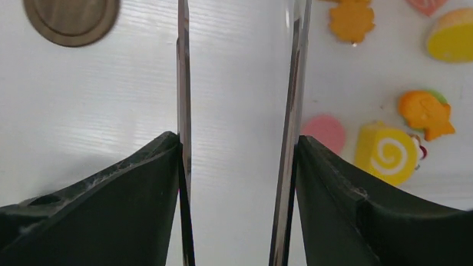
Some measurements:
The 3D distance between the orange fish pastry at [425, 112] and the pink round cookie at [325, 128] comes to 94 millimetres.
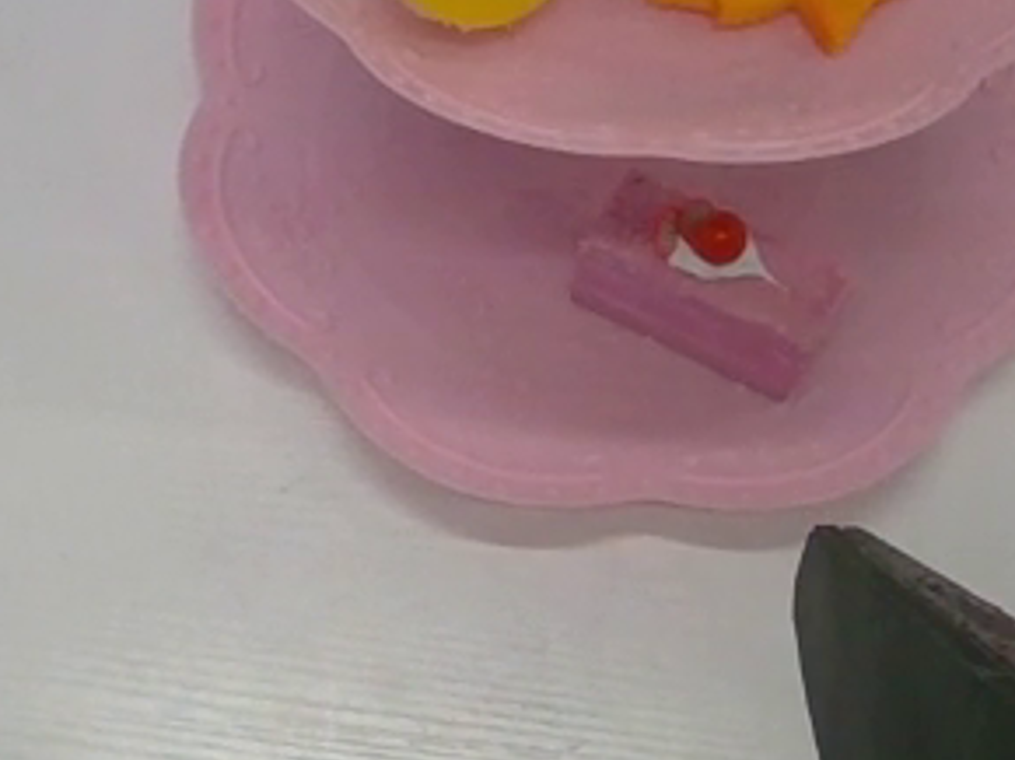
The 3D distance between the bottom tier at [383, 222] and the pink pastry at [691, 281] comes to 94 millimetres.
